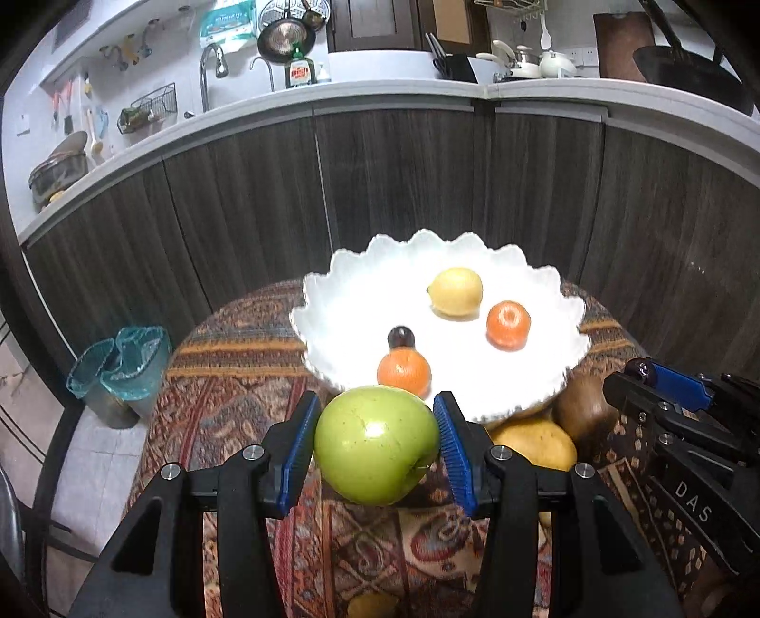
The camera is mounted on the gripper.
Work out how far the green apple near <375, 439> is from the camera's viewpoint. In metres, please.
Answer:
0.087 metres.
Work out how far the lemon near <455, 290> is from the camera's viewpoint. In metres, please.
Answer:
0.304 metres.
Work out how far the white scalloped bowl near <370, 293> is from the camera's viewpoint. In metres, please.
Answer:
0.358 metres.
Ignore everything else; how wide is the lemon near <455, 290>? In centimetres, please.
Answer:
5.9 centimetres.
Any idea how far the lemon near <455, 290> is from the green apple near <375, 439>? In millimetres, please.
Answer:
243 millimetres.
